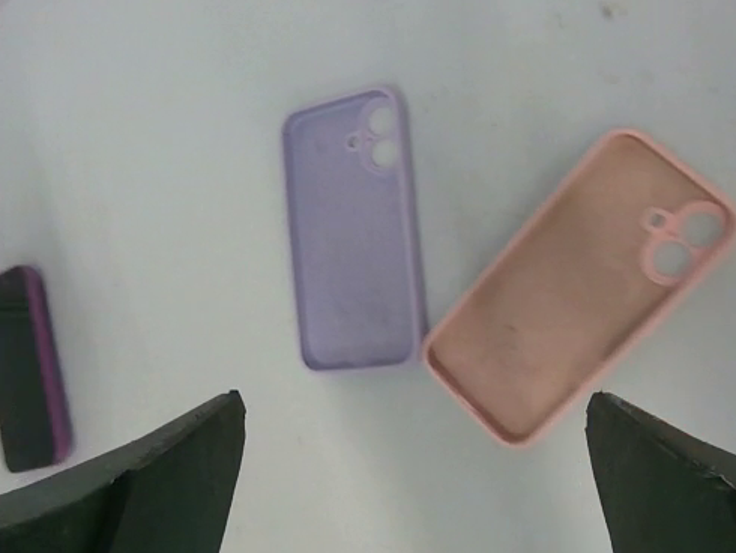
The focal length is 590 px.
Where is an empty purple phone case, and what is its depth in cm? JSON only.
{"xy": [356, 232], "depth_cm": 32.7}
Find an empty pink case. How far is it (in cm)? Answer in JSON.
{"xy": [579, 284], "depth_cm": 27.9}
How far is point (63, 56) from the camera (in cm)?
41.1
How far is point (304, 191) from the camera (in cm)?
34.0
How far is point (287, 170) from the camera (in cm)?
34.4
